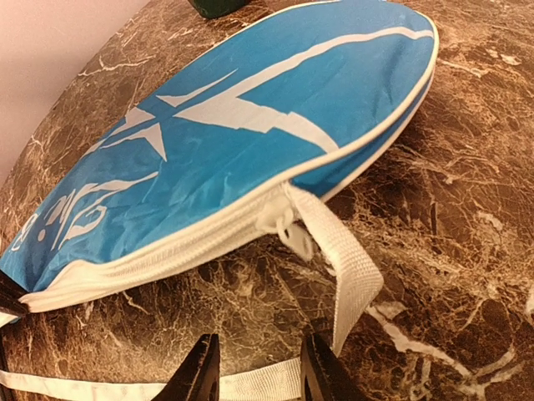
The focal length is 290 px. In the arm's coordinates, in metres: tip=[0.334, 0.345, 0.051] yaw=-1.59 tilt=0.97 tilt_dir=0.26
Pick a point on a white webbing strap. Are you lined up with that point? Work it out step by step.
White webbing strap: at (275, 382)
Spot straight below the gripper: (292, 342)
Offset right in the picture ≈ -0.009 m
Offset up in the picture ≈ -0.020 m
Picture right, in the arm's axes = (cos(yaw), sin(yaw)) = (cos(-1.59), sin(-1.59)) = (-0.019, -1.000)
Picture up, in the arm's axes = (-sin(yaw), cos(yaw)) = (1.000, -0.019)
Move = offset right * picture right + offset up * picture up = -0.009 * (-0.019, -1.000) + (-0.020) * (1.000, -0.019) = (-0.020, 0.009) m
Target = tip + move = (0.334, 0.345) + (-0.020, 0.009) = (0.314, 0.354) m
Distance to move = sqrt((-0.020)^2 + 0.009^2) = 0.022 m
Lined up (within 0.02 m)? 0.022 >= 0.02, so no
